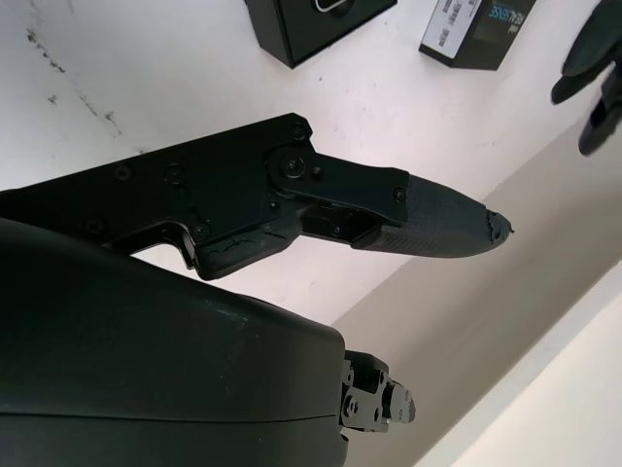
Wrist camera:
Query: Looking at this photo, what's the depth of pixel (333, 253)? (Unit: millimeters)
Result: It's about 502 millimeters away.
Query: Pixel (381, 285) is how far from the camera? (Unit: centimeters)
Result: The camera is 72.5 centimeters from pixel (381, 285).
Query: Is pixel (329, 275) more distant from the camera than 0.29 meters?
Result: Yes
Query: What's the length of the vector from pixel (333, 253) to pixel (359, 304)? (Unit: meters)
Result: My estimate is 0.226 meters.
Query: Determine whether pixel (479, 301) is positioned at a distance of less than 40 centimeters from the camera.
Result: No
